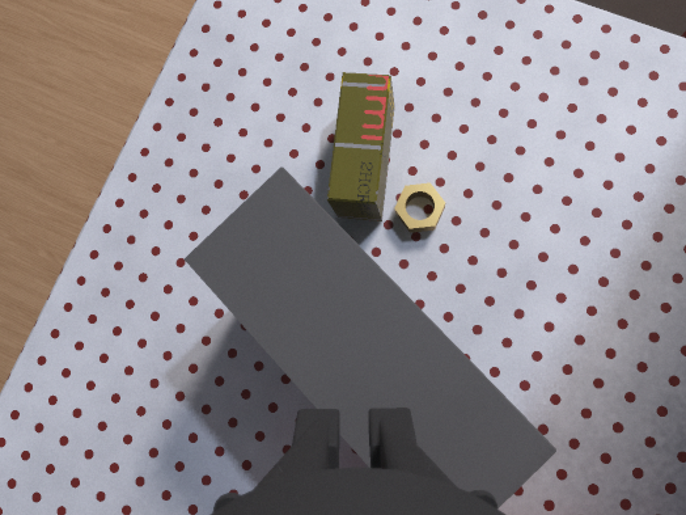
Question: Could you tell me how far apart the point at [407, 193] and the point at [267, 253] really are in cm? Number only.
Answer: 9.6

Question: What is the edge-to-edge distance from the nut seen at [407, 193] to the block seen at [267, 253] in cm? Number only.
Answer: 2.4

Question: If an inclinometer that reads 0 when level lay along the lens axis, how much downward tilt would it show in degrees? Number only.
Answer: 79

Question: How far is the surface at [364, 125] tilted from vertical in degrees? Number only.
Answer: 90

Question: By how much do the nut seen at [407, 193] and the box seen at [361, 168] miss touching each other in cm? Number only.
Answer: 0.5

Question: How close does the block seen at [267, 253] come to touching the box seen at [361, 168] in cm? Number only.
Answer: 0.6

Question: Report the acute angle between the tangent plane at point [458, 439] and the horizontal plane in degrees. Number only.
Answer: 0

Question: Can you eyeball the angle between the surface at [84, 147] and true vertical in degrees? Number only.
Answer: 90

